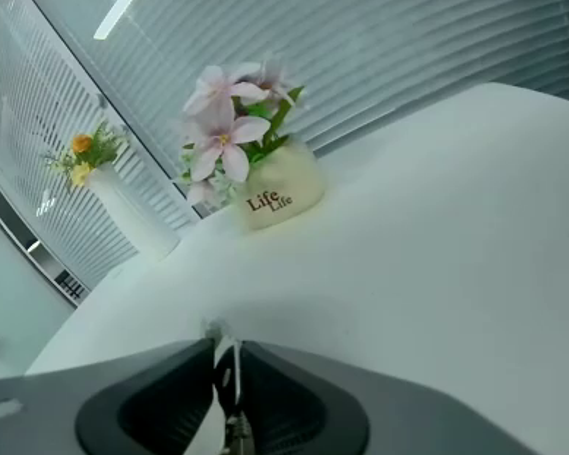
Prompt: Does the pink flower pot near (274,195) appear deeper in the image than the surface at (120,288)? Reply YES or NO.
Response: NO.

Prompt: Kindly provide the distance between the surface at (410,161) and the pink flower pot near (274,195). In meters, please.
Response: 0.156 m.

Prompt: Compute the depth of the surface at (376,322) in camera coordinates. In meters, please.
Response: 0.122 m.

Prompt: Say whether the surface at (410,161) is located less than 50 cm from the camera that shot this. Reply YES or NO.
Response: YES.

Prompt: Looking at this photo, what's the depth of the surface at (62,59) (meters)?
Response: 0.296 m.

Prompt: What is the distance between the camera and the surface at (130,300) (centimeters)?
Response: 33.7 cm.

